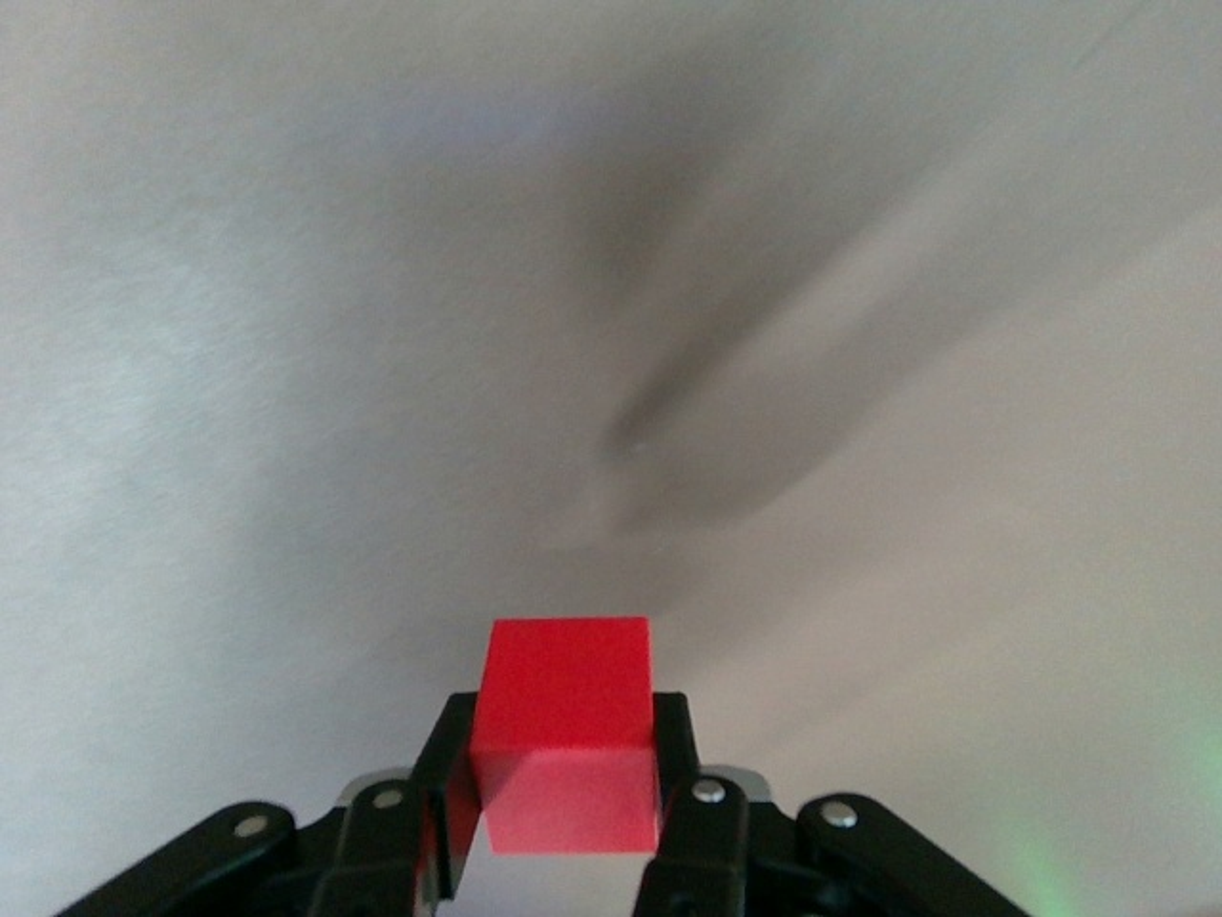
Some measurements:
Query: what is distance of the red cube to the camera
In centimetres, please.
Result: Depth: 13.8 cm.
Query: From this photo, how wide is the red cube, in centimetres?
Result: 3.4 cm or so.
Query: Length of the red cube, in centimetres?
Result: 4.7 cm, roughly.
